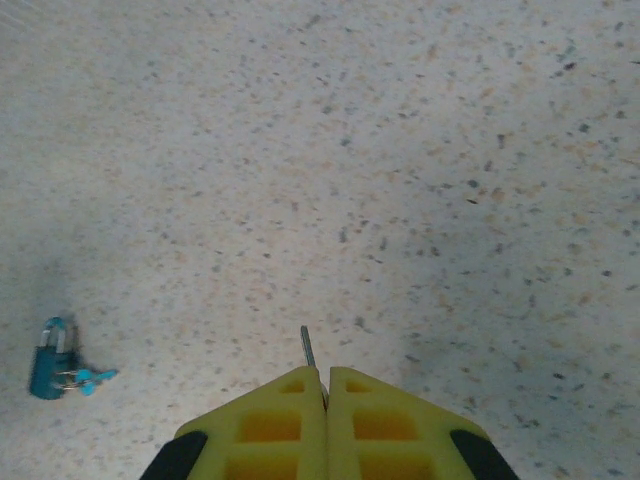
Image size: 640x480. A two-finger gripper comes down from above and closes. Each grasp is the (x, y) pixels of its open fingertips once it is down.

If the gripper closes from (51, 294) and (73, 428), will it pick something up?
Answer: Yes

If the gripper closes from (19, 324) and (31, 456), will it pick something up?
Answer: No

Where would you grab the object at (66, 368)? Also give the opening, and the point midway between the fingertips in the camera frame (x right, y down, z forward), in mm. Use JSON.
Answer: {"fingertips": [[58, 418], [64, 298]], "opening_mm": 65, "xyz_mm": [-145, 63, 216]}

